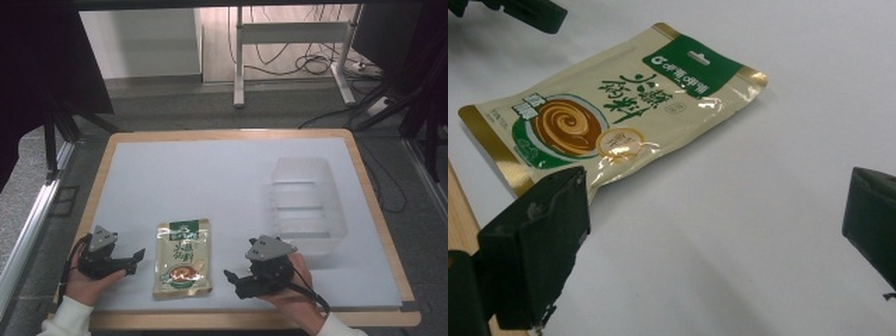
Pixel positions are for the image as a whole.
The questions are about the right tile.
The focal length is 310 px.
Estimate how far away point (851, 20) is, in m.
0.323
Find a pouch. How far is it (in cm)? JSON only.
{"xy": [609, 114], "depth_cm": 21.1}
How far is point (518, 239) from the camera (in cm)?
6.1
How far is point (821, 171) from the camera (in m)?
0.205
